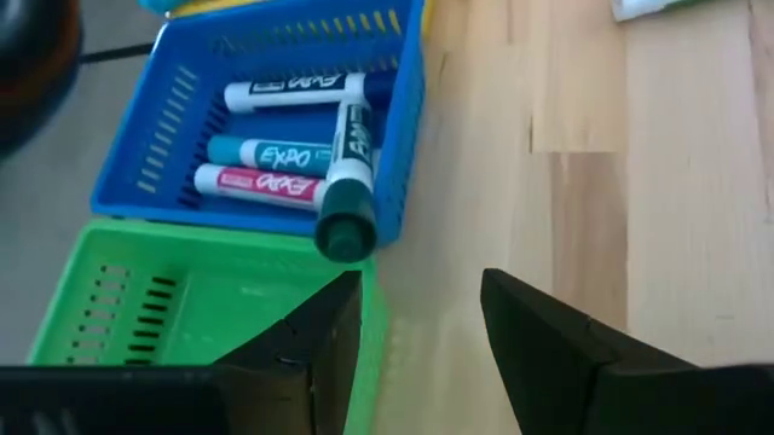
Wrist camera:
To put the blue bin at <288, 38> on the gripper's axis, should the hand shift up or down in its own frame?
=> To aim directly at the blue bin at <288, 38>, the end effector must shift, in its own frame, up.
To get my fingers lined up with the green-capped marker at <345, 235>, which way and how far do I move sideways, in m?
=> Best guess: 0.023 m to the left.
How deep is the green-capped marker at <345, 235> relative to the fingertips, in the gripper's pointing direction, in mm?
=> 14 mm ahead.
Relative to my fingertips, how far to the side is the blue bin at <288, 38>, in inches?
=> Roughly 2.5 in to the left for the blue bin at <288, 38>.
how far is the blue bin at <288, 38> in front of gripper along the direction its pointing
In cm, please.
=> Estimated 12.8 cm.
